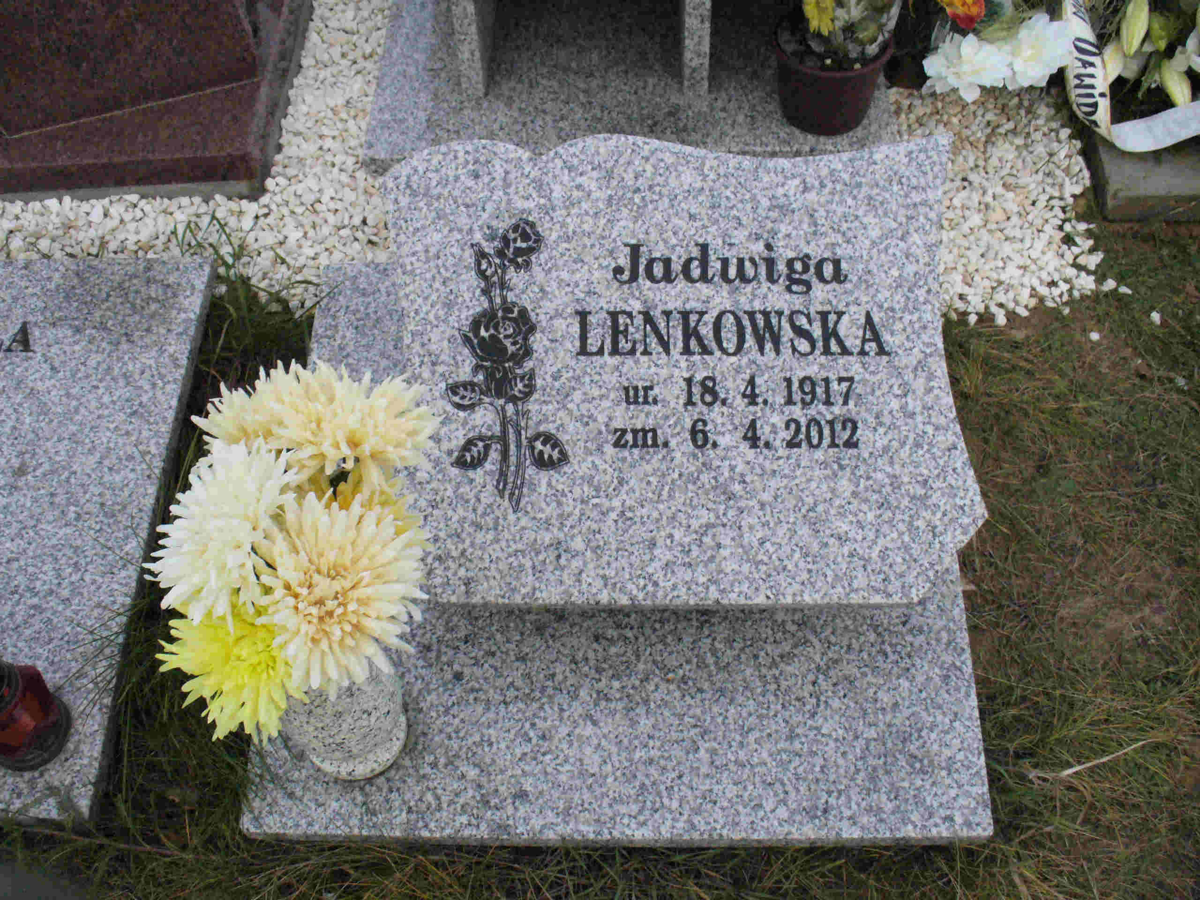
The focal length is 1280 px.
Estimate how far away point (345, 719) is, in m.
1.219
